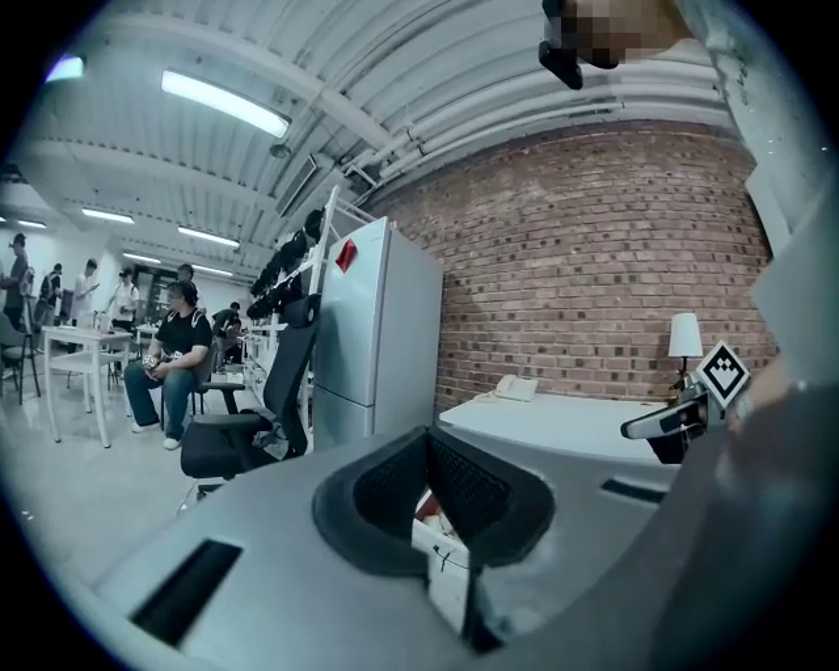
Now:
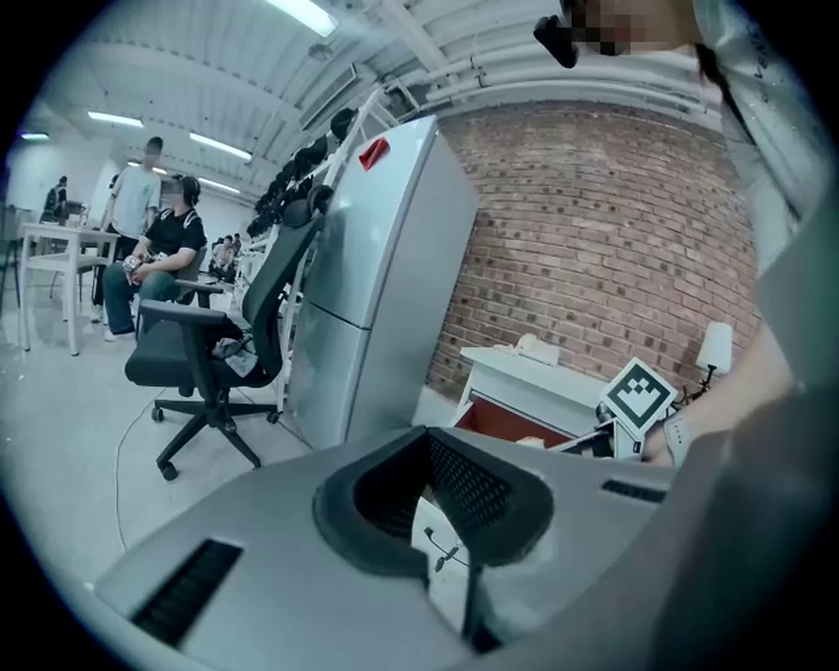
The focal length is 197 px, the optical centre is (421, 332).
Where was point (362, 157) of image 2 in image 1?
[338, 261]
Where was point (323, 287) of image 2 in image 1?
[328, 373]
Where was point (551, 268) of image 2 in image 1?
[515, 311]
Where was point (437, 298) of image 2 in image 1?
[424, 360]
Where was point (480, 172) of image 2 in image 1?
[439, 237]
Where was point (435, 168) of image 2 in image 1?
[397, 260]
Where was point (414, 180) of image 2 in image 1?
[382, 278]
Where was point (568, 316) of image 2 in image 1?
[539, 349]
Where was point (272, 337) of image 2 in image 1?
[295, 422]
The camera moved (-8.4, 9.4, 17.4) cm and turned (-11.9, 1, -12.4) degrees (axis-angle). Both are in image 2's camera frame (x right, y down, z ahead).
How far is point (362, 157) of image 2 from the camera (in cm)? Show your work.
Match in image 1: (338, 261)
Lens distortion: too large to triangulate
Depth ≈ 64.8 cm
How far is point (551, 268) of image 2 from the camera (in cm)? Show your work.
Match in image 1: (515, 311)
Lens distortion: too large to triangulate
Depth ≈ 81.4 cm
